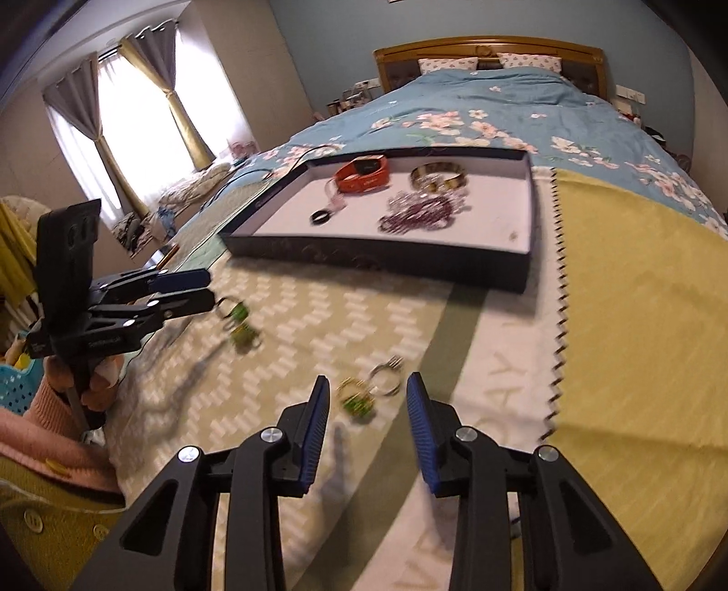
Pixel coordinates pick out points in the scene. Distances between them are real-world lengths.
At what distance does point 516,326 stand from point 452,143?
513 mm

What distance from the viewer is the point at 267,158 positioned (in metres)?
0.99

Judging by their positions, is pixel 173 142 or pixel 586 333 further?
pixel 173 142

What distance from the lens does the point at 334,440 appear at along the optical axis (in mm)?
130

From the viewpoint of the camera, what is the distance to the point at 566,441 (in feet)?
0.30

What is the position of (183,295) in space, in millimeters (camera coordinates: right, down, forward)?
(-133, -14, 174)

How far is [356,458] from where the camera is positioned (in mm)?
121

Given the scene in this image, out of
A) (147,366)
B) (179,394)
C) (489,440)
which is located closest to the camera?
(489,440)

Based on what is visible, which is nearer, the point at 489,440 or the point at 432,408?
the point at 489,440

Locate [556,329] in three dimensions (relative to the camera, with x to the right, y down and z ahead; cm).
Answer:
(10.7, 0.8, 13.1)

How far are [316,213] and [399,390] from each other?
0.22 meters

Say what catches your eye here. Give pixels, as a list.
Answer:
- gold-green ring (355, 400)
- yellow cloth (637, 318)
- silver ring (387, 378)

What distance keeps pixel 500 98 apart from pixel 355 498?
4.810ft

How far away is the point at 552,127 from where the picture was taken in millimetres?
594

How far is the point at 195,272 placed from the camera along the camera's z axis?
219 mm

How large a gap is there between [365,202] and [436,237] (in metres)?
0.11

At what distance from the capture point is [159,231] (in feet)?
5.24

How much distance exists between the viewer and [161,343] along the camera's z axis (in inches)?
8.98
